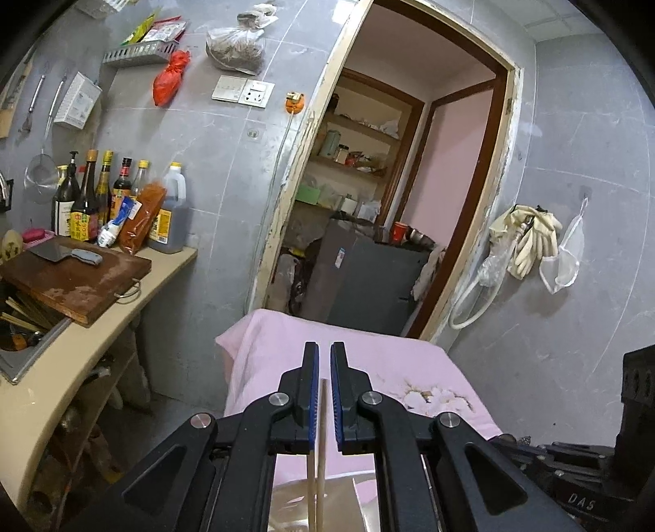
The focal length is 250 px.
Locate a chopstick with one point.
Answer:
[320, 450]

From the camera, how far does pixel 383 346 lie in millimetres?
549

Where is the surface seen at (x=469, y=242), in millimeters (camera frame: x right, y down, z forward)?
(574, -168, 865)

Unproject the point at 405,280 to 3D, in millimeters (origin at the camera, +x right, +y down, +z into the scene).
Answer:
(439, -24, 1297)

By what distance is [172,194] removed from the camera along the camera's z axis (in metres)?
0.562

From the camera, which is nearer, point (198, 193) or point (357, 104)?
point (198, 193)

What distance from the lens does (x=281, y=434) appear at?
0.067m

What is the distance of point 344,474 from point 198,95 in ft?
2.885

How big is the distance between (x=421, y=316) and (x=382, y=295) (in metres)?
0.278

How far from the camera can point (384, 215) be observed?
1936mm

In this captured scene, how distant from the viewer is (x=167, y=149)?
1.873 feet

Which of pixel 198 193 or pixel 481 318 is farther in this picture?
pixel 481 318

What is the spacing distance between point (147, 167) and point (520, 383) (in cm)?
138.2

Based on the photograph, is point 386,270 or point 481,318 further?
point 386,270

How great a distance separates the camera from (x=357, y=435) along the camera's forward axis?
0.067 m

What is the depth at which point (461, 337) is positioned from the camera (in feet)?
3.143

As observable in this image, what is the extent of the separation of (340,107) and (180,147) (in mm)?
1629

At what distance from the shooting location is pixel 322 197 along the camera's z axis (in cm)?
192.8
